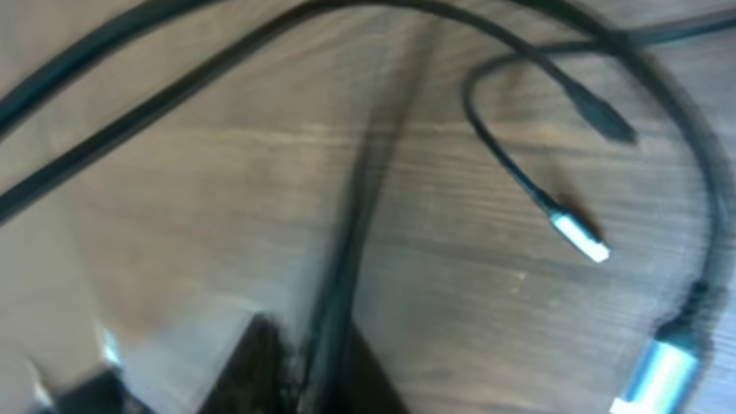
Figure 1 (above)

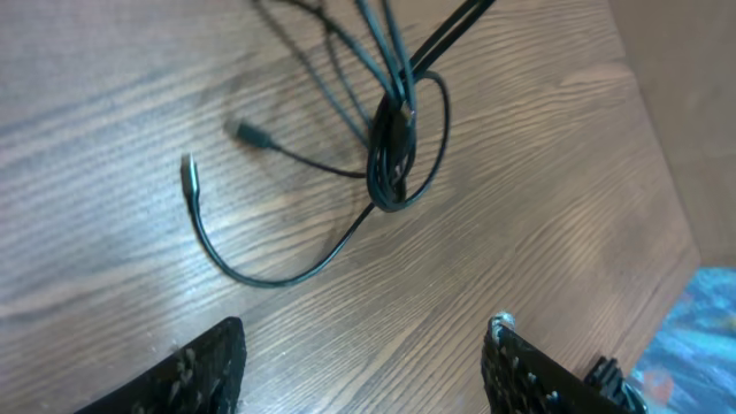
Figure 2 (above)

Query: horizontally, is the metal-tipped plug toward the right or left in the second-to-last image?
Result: Right.
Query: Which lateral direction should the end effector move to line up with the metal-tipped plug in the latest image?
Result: Left.
